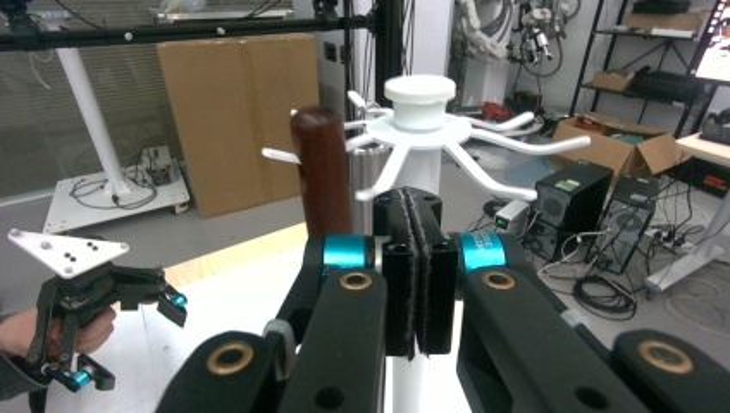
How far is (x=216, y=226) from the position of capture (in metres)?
1.99

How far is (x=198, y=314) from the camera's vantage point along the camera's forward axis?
612 mm

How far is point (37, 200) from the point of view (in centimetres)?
226.6

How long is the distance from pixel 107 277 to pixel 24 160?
99.30 inches

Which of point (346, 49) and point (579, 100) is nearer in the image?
point (346, 49)

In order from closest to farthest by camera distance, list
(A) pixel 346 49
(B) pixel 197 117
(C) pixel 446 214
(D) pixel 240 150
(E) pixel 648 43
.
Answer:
1. (A) pixel 346 49
2. (B) pixel 197 117
3. (D) pixel 240 150
4. (C) pixel 446 214
5. (E) pixel 648 43

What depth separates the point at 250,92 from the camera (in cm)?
188.3

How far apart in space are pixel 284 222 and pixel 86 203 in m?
1.10

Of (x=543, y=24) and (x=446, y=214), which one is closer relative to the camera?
(x=446, y=214)

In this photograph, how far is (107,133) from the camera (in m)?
1.95

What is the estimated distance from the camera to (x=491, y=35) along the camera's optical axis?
2737mm

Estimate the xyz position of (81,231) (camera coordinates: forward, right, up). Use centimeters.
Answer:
(194.4, -148.4, -13.5)

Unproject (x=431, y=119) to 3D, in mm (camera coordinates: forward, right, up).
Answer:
(132, 23, 30)

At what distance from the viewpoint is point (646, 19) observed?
2538 millimetres

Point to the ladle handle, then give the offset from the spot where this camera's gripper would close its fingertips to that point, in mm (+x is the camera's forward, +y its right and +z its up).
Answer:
(321, 172), offset (18, -24, 18)

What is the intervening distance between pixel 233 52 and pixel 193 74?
210mm

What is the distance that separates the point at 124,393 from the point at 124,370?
0.124 ft

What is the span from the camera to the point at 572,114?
3.04 metres
